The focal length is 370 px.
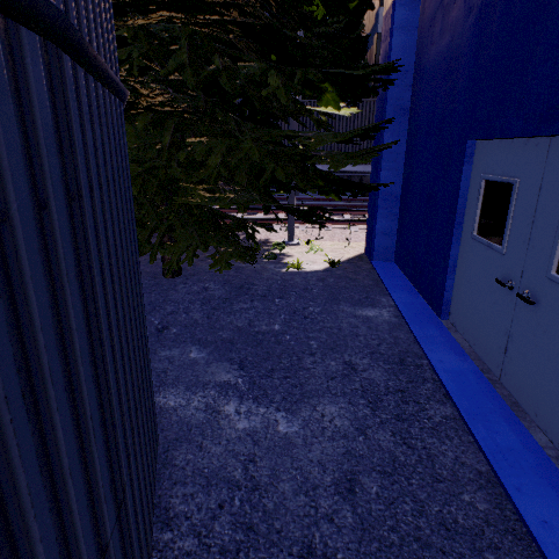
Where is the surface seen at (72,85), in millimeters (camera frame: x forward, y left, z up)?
(1214, 703, 661)

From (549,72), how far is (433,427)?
3253 millimetres

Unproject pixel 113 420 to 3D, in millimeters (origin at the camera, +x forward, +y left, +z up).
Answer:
(1527, 685, -575)

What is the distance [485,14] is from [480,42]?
0.93ft

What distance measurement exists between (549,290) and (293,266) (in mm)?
4993

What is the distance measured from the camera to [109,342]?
155cm

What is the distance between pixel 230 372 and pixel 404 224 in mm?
5022

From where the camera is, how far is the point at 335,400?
151 inches

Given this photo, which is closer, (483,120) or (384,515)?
(384,515)

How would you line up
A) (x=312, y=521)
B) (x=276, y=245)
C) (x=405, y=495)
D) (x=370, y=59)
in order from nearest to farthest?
(x=312, y=521) → (x=405, y=495) → (x=276, y=245) → (x=370, y=59)

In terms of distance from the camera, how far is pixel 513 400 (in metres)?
3.82

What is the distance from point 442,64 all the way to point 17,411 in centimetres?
669

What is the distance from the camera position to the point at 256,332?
5.21 metres

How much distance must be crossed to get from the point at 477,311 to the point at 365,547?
10.4 feet

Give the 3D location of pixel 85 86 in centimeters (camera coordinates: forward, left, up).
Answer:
(139, 76, 75)

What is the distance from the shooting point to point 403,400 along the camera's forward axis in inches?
152

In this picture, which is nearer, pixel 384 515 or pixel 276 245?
pixel 384 515

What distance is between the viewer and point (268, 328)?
17.4ft

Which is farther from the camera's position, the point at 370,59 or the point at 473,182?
the point at 370,59

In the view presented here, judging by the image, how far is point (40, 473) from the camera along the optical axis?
0.97 metres

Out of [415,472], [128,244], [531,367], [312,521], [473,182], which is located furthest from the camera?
[473,182]

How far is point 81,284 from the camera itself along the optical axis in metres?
1.23

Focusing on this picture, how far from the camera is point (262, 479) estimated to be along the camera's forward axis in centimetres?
292
